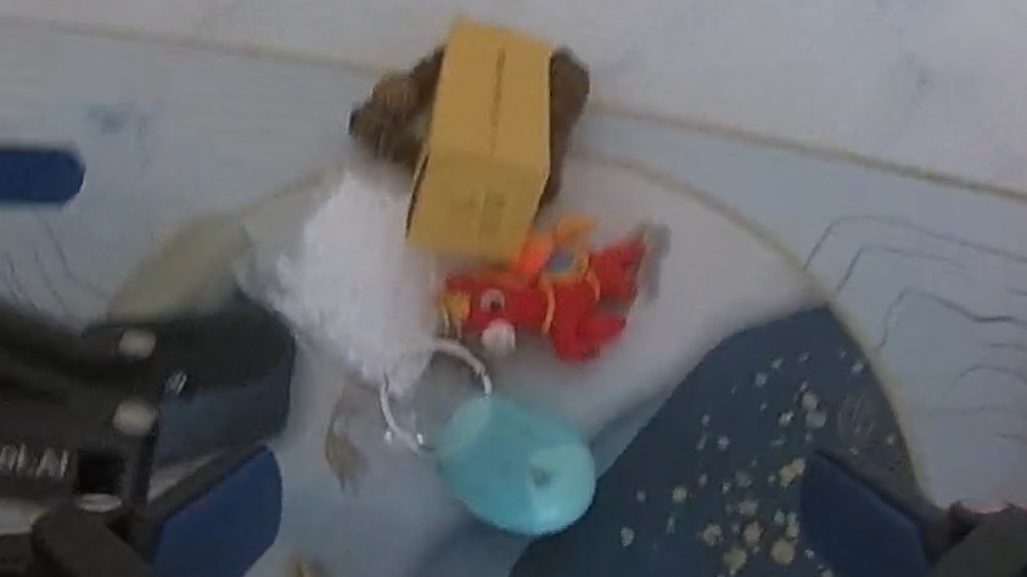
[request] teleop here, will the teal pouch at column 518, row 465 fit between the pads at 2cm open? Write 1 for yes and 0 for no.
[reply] 0
